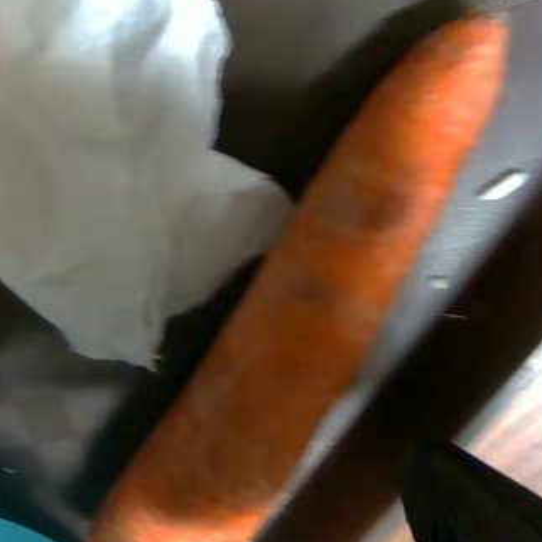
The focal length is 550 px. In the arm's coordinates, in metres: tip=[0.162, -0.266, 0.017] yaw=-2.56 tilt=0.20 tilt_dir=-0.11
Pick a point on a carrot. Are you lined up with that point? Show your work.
Carrot: pixel (189, 505)
Spot straight below the gripper: (189, 447)
Error right in the image ≈ 0.000 m
Error up in the image ≈ -0.012 m
Image right, in the arm's axes = (cos(yaw), sin(yaw)) = (cos(-2.56), sin(-2.56)) = (-0.836, -0.549)
Image up, in the arm's axes = (-sin(yaw), cos(yaw)) = (0.549, -0.836)
Move = error right × image right + error up × image up = 0.000 × (-0.836, -0.549) + (-0.012) × (0.549, -0.836) = (-0.007, 0.010) m
Goal = tip + move = (0.162, -0.266) + (-0.007, 0.010) = (0.155, -0.256) m
Distance to move = √((-0.007)² + 0.010²) = 0.012 m
Lined up (within 0.02 m)? 0.012 < 0.02, so yes
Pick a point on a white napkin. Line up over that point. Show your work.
White napkin: pixel (9, 83)
Spot straight below the gripper: (189, 447)
Error right in the image ≈ -0.030 m
Error up in the image ≈ 0.062 m
Image right, in the arm's axes = (cos(yaw), sin(yaw)) = (cos(-2.56), sin(-2.56)) = (-0.836, -0.549)
Image up, in the arm's axes = (-sin(yaw), cos(yaw)) = (0.549, -0.836)
Move = error right × image right + error up × image up = -0.030 × (-0.836, -0.549) + 0.062 × (0.549, -0.836) = (0.059, -0.035) m
Goal = tip + move = (0.162, -0.266) + (0.059, -0.035) = (0.221, -0.301) m
Distance to move = √(0.059² + (-0.035)²) = 0.069 m
Already lined up (within 0.02 m)? 0.069 ≥ 0.02, so no
